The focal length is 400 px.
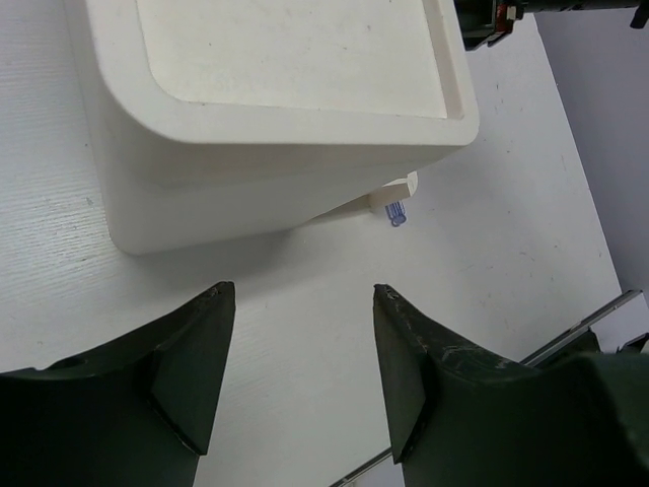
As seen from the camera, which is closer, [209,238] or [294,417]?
[209,238]

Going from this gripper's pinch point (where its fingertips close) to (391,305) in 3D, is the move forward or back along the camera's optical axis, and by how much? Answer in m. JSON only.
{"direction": "back", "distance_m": 0.032}

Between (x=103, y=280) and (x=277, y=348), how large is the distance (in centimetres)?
17.7

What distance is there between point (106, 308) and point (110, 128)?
0.857ft

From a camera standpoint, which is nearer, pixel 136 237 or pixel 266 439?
pixel 136 237

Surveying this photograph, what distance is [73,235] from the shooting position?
1.132 ft

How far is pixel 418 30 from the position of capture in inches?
8.95

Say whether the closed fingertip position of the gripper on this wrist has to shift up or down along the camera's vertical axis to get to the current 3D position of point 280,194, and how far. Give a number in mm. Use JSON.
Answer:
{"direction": "up", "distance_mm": 48}

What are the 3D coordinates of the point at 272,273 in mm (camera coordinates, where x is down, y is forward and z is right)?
(27, 422, -47)

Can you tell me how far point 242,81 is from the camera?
17.1 centimetres

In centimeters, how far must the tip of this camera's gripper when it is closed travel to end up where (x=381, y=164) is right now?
10.0

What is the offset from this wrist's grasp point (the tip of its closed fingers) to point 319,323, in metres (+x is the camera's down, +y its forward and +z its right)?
(0.066, 0.289, 0.009)

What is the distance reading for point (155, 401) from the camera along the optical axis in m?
0.08

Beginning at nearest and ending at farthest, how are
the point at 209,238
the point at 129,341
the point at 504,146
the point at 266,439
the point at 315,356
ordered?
1. the point at 129,341
2. the point at 209,238
3. the point at 266,439
4. the point at 315,356
5. the point at 504,146

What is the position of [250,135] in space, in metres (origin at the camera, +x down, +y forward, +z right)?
(-0.038, 0.137, -0.023)

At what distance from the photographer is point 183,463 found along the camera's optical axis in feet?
0.31

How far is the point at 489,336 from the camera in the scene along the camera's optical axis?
550mm

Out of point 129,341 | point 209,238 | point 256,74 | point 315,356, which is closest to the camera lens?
point 129,341

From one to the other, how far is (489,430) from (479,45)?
1.257 ft

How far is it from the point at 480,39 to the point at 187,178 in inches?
11.69

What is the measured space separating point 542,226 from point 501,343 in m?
0.21

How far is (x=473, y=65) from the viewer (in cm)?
61.5

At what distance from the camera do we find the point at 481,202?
1.902ft

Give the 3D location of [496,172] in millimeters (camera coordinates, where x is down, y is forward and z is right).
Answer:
(-113, 604, 274)

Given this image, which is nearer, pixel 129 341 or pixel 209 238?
pixel 129 341

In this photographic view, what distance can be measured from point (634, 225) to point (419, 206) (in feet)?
1.58

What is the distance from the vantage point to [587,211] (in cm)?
70.3
